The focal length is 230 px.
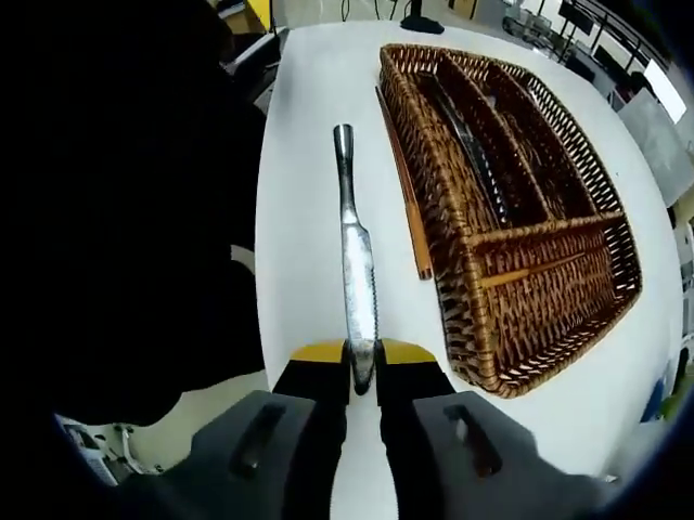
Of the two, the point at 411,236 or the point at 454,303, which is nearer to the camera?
the point at 454,303

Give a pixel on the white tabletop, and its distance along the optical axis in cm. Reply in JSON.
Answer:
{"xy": [304, 130], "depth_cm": 21.0}

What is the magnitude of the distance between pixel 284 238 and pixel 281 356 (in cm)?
8.8

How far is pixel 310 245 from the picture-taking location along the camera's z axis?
0.166 meters

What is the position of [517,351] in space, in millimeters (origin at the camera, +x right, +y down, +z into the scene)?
(123, 84, 130)

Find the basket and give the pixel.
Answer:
[564,314]

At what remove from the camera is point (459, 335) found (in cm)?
12.3

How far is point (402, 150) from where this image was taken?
0.637 ft

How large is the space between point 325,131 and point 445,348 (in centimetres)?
21.7

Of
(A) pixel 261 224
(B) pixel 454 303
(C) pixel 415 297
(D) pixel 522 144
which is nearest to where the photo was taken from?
(B) pixel 454 303

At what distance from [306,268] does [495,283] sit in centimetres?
13.8

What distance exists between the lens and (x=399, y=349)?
0.302ft

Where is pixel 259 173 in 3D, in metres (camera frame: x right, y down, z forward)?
(-0.091, -0.064, 0.191)

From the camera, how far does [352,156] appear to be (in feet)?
0.626

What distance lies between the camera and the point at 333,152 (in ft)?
0.648

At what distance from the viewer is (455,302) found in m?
0.127

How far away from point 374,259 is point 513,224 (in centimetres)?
12.2

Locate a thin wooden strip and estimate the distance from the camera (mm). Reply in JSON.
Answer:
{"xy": [407, 195], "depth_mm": 176}

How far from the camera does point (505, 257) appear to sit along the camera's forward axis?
0.156m

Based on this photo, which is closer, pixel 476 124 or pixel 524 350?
pixel 524 350
